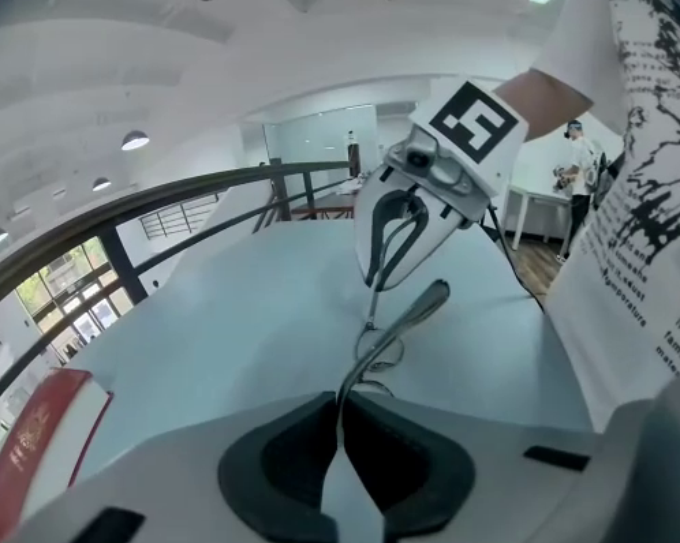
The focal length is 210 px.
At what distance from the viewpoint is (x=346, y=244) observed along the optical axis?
1.719ft

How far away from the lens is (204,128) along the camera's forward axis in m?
3.552

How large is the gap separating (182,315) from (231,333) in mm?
148

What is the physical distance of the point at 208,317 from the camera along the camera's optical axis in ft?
1.018

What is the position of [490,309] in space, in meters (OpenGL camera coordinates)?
(0.215, -0.049, -0.251)

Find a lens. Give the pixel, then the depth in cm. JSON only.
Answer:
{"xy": [387, 349], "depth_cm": 21.6}

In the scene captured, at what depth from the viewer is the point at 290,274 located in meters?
0.409

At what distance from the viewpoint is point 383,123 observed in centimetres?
438.4

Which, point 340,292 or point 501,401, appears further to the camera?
point 340,292

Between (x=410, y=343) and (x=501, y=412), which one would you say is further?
(x=410, y=343)

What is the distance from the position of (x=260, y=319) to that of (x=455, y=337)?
0.878ft

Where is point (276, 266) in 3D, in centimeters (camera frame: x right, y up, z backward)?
(-14.3, 1.2, -45.5)

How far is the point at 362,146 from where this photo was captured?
4471 mm

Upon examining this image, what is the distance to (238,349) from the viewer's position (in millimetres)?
237

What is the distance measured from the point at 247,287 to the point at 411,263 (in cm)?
32.3

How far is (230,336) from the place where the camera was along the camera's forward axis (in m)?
0.263

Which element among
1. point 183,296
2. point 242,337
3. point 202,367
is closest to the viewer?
point 202,367

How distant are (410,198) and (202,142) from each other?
538.3cm
